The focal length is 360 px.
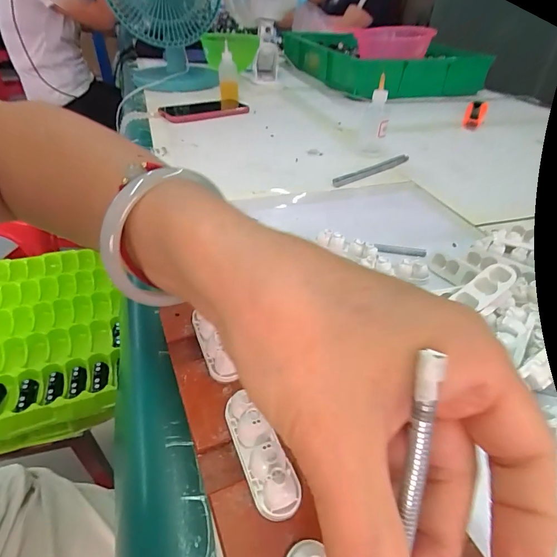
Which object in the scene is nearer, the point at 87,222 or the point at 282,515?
the point at 282,515

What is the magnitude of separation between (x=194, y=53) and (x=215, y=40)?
212 mm

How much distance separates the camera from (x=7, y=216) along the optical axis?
0.233 metres

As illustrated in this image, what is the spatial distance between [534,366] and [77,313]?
2.262ft

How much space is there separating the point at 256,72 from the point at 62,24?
93.6 cm

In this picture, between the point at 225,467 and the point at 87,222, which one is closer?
the point at 225,467

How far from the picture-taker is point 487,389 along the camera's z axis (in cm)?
10.2

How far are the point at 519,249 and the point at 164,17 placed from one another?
84.0 cm

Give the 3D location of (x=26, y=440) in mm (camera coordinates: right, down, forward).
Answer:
(-342, 219, 495)

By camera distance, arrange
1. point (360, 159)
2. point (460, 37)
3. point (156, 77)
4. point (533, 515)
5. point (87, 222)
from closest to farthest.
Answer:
point (533, 515), point (87, 222), point (360, 159), point (156, 77), point (460, 37)

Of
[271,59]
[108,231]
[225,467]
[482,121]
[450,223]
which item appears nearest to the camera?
[108,231]

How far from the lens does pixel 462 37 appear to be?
1126 millimetres

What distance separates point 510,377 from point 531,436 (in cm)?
2.0

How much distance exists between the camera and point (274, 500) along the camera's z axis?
15.4 cm

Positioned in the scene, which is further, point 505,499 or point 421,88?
point 421,88

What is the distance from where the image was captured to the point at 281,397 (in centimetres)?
9.4

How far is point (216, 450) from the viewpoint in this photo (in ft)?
0.594

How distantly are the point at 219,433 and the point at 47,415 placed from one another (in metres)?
0.433

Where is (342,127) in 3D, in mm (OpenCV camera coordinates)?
(116, -276, 666)

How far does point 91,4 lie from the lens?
150.7cm

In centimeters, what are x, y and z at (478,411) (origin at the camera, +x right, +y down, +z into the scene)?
(5.8, 3.8, 10.6)

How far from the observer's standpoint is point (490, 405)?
10.4 centimetres

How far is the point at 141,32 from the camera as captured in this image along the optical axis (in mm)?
804
